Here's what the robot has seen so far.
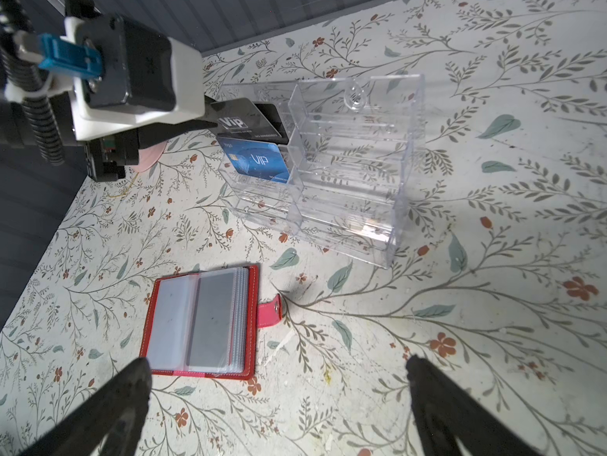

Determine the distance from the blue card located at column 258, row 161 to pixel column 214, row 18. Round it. 40 cm.
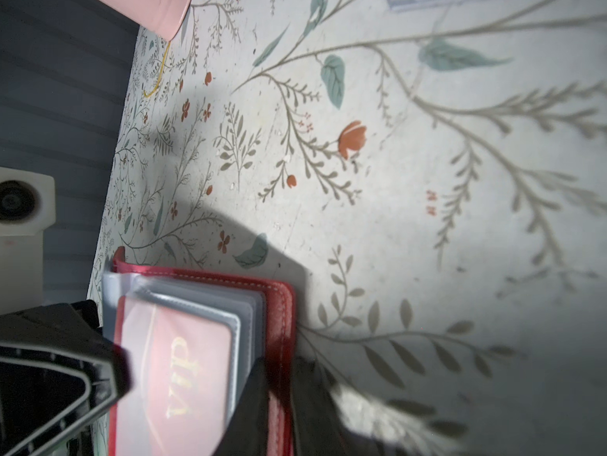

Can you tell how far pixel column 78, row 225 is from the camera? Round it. 44 cm.
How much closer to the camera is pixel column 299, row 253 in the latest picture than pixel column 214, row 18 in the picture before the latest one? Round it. 38 cm.
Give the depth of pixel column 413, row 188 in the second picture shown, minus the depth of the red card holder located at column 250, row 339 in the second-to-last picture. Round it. -18 cm.
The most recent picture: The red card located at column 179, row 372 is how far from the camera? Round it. 10 cm.
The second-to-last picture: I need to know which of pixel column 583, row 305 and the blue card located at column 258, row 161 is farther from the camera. The blue card located at column 258, row 161.
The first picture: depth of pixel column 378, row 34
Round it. 35 cm.
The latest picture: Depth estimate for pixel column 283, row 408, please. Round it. 9 cm.
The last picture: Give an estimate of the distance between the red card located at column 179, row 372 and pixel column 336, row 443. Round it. 7 cm.
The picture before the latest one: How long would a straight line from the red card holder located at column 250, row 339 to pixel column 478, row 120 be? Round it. 29 cm.
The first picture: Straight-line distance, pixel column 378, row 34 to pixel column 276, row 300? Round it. 34 cm.
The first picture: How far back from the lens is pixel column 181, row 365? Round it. 26 cm.
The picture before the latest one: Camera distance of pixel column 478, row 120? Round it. 25 cm.
